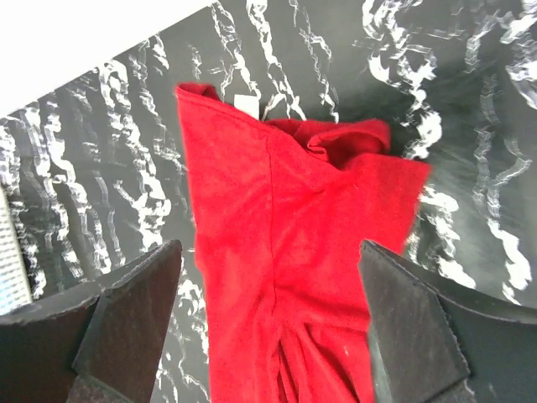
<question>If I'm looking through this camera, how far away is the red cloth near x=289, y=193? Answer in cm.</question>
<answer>34.8 centimetres.</answer>
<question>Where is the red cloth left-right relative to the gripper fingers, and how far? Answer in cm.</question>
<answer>Right: 2.1 centimetres.</answer>
